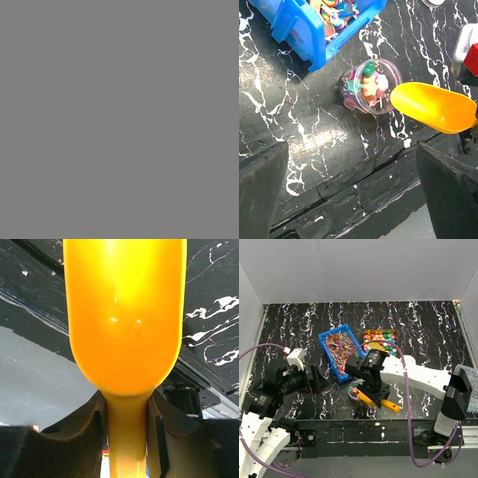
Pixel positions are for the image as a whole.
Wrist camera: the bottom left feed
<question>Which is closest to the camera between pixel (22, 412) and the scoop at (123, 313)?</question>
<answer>scoop at (123, 313)</answer>
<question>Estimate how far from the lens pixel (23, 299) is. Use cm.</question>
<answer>25.9</answer>
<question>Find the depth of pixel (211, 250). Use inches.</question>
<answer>7.8</answer>
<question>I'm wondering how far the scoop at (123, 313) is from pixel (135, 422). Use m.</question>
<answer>0.060</answer>
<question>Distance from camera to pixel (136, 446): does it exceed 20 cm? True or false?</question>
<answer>False</answer>
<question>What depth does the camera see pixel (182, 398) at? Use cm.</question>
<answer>36.4</answer>
